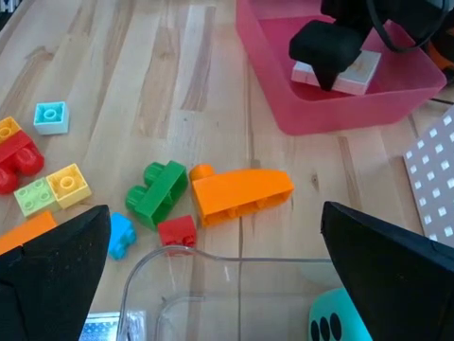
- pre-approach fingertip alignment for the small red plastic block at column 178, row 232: Left by 3 cm / down by 9 cm
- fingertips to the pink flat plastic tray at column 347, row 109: 29 cm
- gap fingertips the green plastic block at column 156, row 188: 19 cm
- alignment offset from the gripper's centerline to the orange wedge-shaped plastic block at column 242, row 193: Right by 3 cm / down by 7 cm
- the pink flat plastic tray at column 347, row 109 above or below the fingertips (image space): Above
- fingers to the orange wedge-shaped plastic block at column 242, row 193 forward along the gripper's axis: 17 cm
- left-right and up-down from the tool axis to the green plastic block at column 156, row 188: Left by 5 cm / down by 6 cm
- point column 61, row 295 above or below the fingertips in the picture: Below
